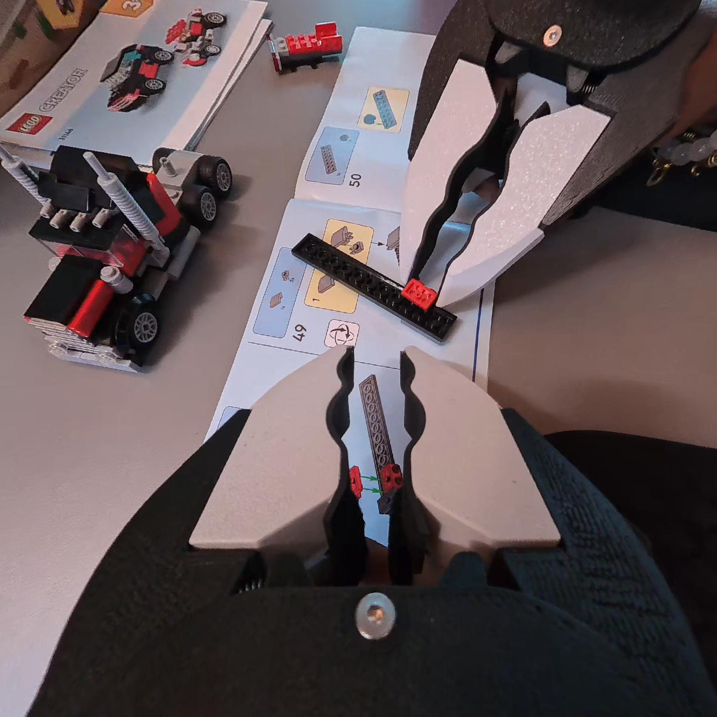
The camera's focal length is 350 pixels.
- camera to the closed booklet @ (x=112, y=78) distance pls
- 27.6 centimeters.
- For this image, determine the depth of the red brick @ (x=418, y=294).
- 17.7 centimeters.
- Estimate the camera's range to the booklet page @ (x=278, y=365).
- 17.7 centimeters.
